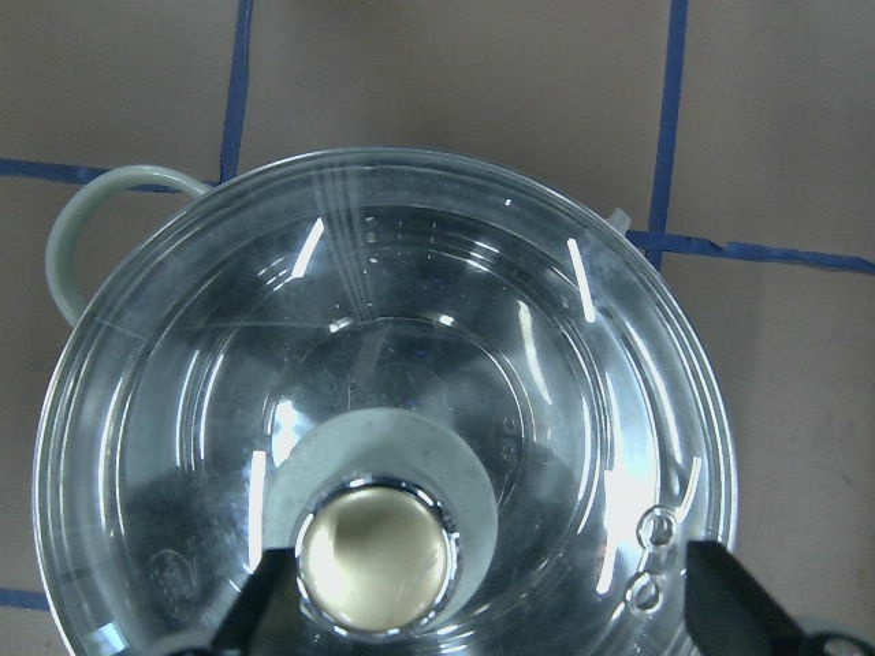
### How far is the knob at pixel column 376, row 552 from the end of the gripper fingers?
Looks like 2.8 cm.

